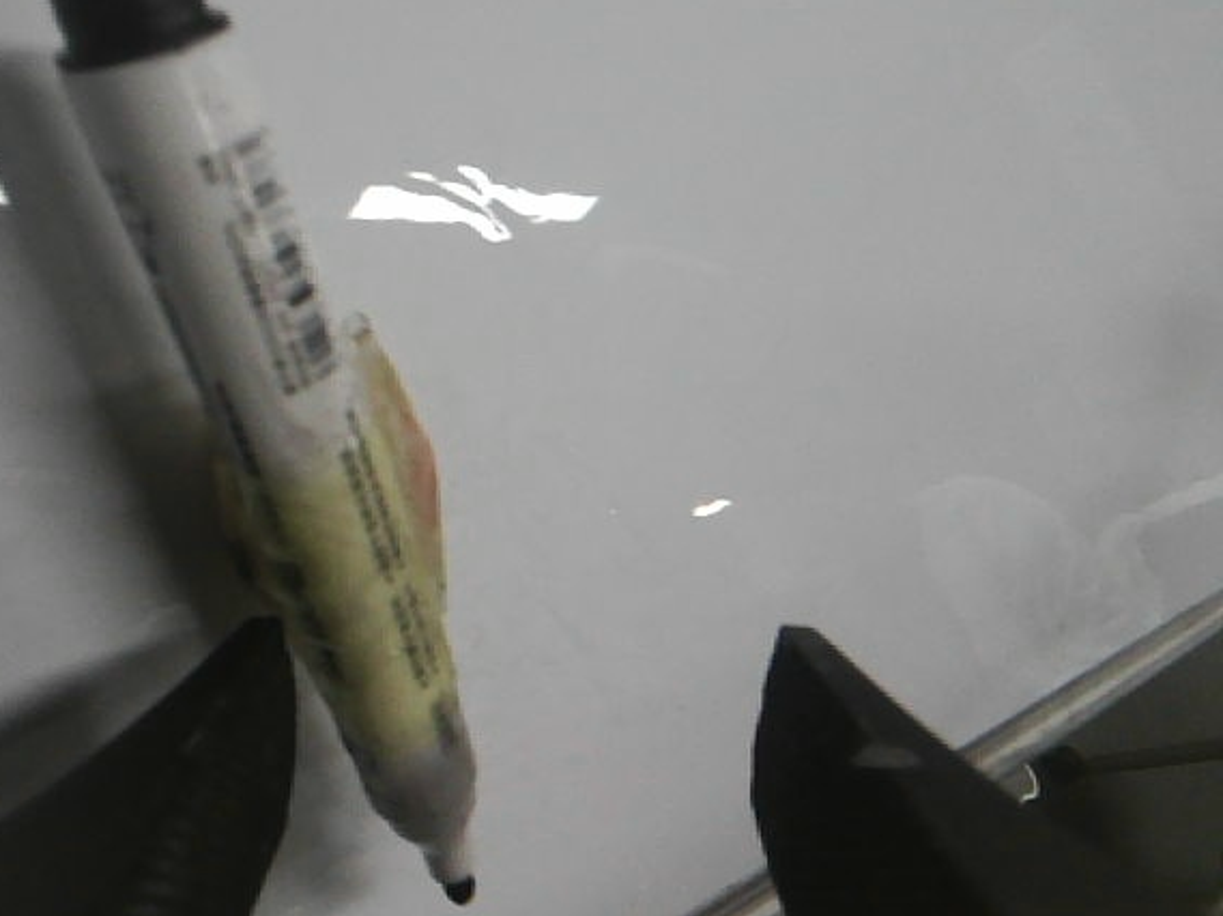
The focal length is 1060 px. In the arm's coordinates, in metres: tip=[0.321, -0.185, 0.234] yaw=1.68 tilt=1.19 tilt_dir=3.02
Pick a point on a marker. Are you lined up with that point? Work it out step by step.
Marker: pixel (321, 461)
Going straight down, the gripper lands at: (418, 785)
Gap right in the image ≈ -0.031 m
Gap up in the image ≈ 0.015 m
Image right, in the arm's axes = (cos(yaw), sin(yaw)) = (cos(1.68), sin(1.68)) = (-0.109, 0.994)
Image up, in the arm's axes = (-sin(yaw), cos(yaw)) = (-0.994, -0.109)
Move = gap right × image right + gap up × image up = -0.031 × (-0.109, 0.994) + 0.015 × (-0.994, -0.109) = (-0.012, -0.032) m
Goal = tip + move = (0.321, -0.185) + (-0.012, -0.032) = (0.309, -0.217) m
Distance to move = √((-0.012)² + (-0.032)²) = 0.034 m
Lined up (within 0.02 m)? 0.034 ≥ 0.02, so no
